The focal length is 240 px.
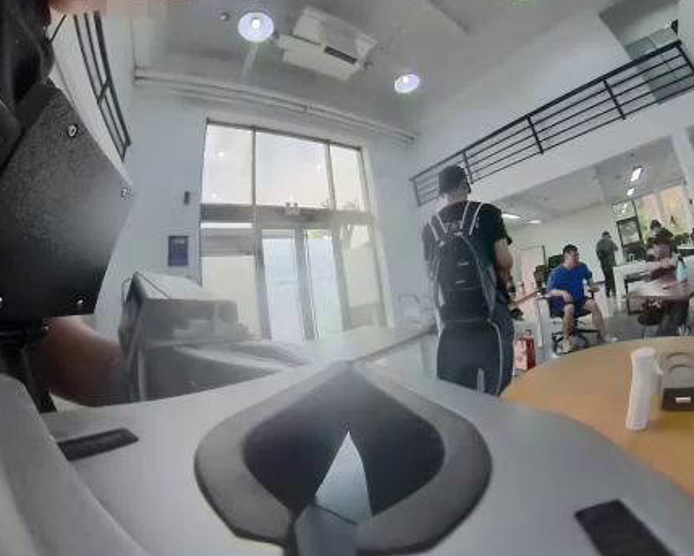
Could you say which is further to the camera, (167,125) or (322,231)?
(322,231)

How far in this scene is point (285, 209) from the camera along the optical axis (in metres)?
5.68

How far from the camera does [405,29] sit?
4119 millimetres

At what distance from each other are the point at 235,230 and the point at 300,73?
15.045 ft

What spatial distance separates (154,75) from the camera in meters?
3.20

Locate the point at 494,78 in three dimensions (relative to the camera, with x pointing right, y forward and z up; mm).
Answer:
(3938, 4459, 5119)

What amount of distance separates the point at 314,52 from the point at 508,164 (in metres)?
5.34

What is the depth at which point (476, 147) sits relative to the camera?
17.959 feet

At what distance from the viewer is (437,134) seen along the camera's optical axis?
21.015 feet

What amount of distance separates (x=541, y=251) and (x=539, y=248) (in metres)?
0.15

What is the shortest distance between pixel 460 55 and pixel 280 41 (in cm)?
512.6

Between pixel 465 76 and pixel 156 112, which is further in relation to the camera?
pixel 465 76

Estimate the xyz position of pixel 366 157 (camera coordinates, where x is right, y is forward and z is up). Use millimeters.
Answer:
(587, 6793, 3649)

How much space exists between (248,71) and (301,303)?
5.57m

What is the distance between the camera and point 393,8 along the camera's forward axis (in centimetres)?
351.8

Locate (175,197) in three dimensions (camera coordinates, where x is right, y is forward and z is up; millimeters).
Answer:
(-3386, 4048, 1448)

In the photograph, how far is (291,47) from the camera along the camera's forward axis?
12.172 ft

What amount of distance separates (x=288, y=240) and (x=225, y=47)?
5062 mm

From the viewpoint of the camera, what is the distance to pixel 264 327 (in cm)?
533.5

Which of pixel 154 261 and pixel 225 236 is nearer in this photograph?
pixel 154 261

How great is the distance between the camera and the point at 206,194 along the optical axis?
4.62 m
